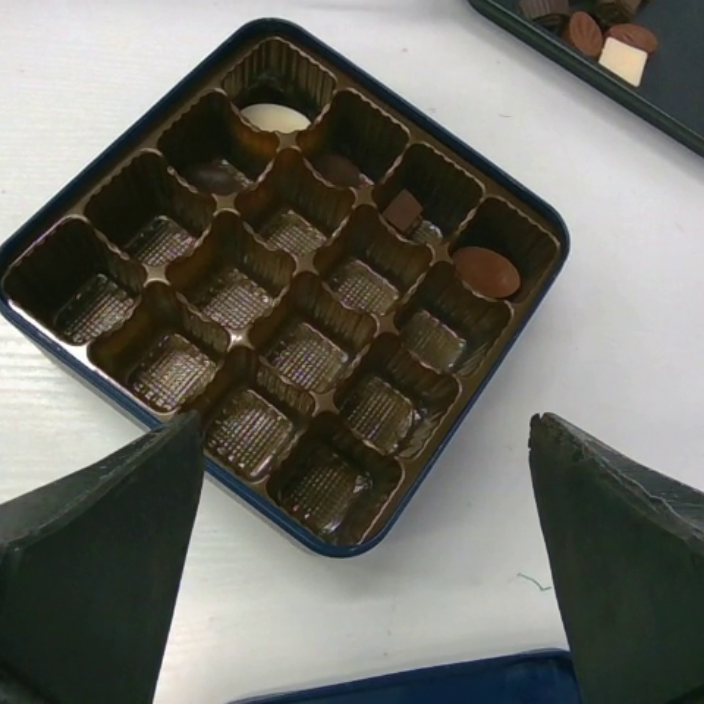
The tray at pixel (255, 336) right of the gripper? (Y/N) N
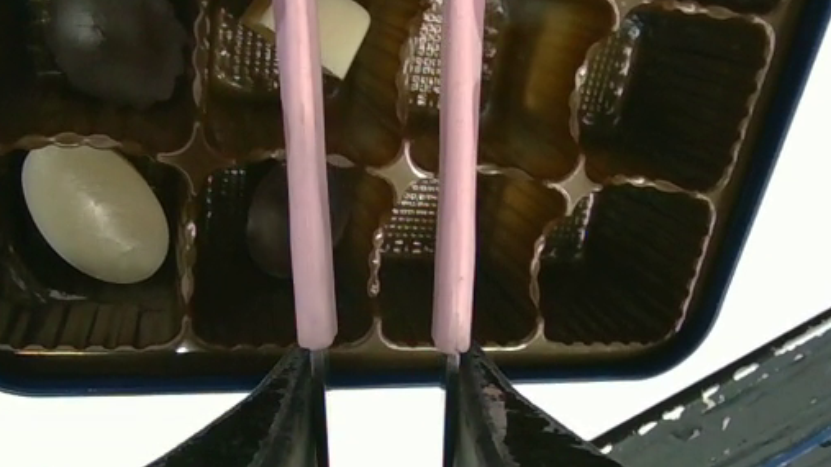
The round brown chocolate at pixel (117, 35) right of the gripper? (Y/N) N
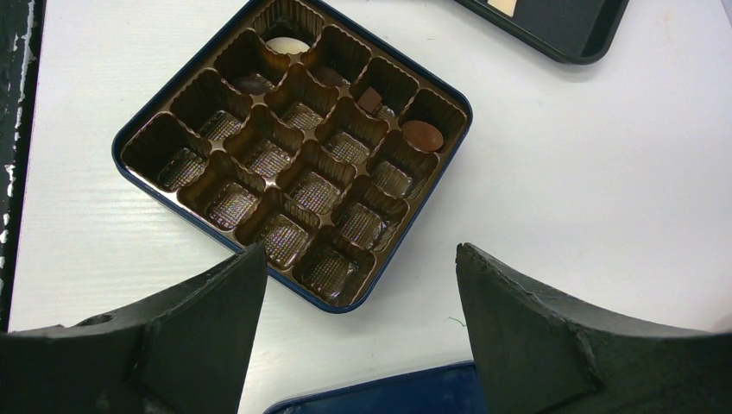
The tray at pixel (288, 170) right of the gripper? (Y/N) N
